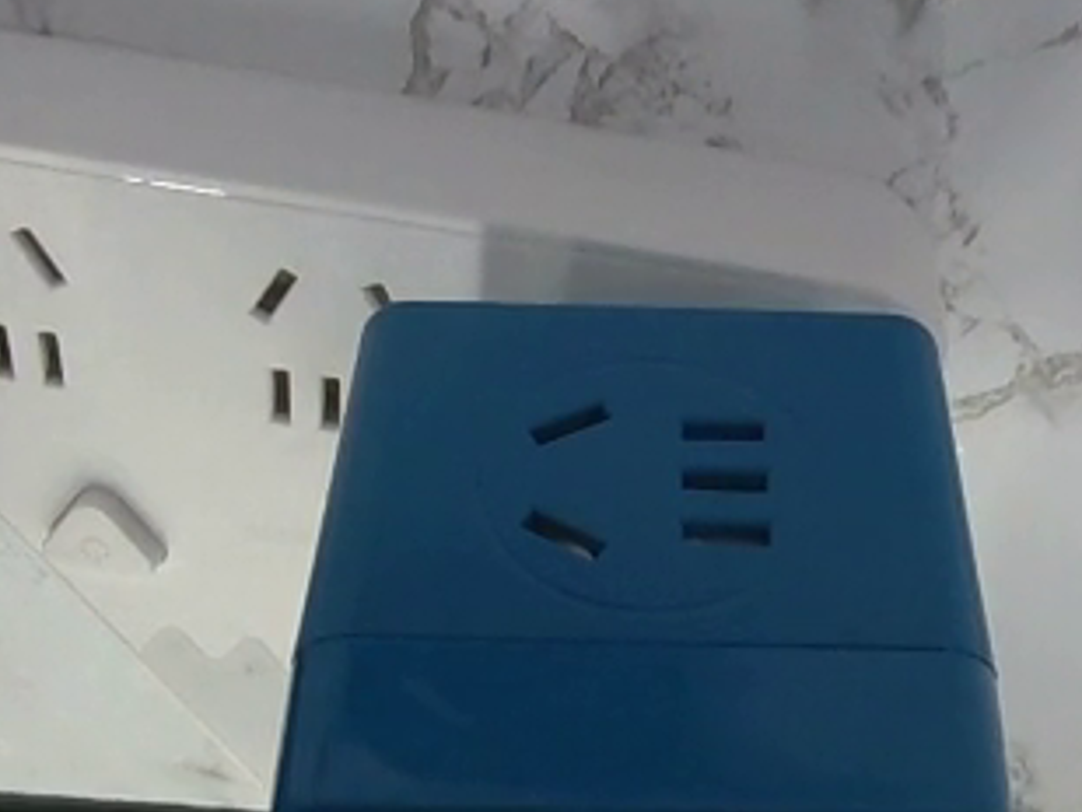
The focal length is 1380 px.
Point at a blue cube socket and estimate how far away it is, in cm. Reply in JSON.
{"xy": [649, 799], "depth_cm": 10.4}
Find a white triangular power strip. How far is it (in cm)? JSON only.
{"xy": [113, 257], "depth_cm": 16.1}
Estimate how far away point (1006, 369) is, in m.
0.206
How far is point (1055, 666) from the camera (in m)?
0.266
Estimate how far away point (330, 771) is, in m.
0.105
